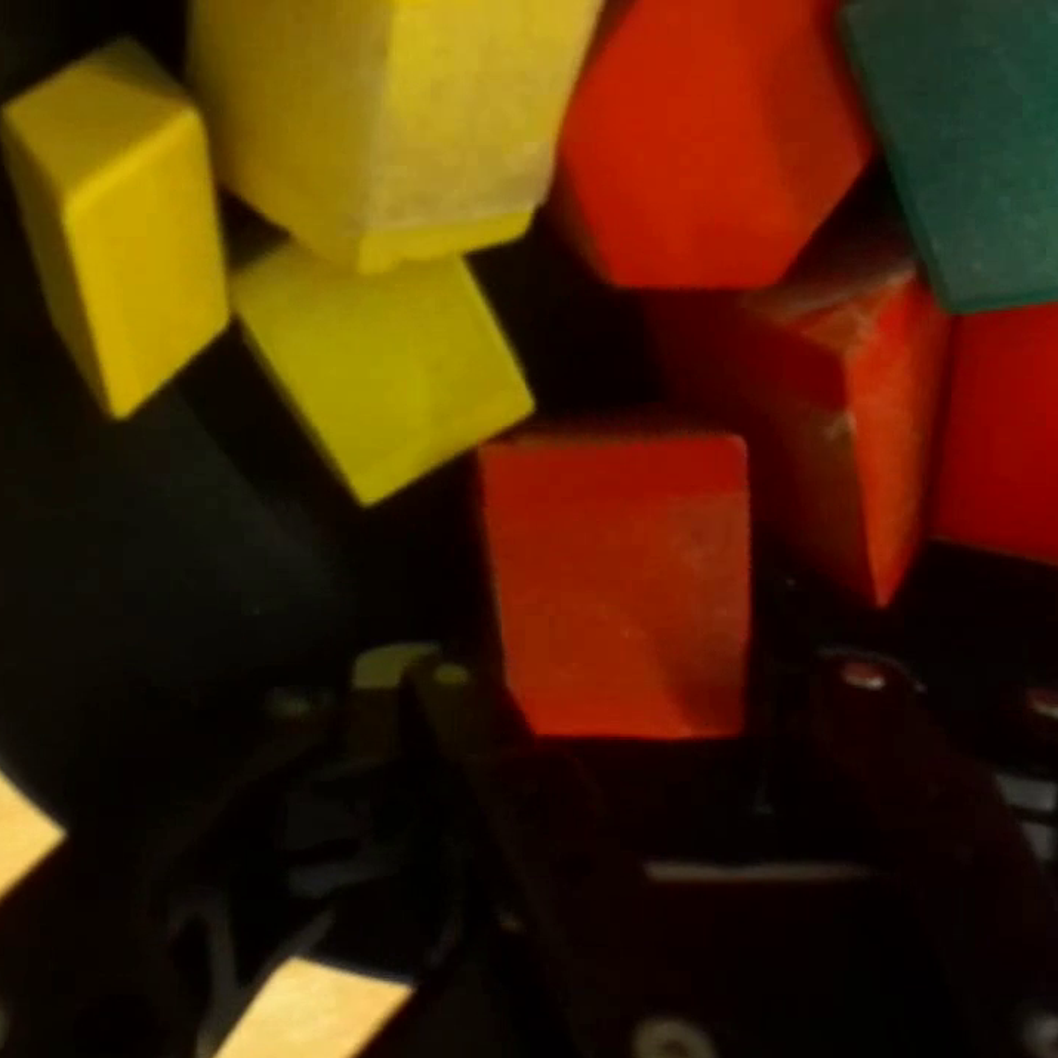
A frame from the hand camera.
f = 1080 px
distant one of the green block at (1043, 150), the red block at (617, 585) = red block
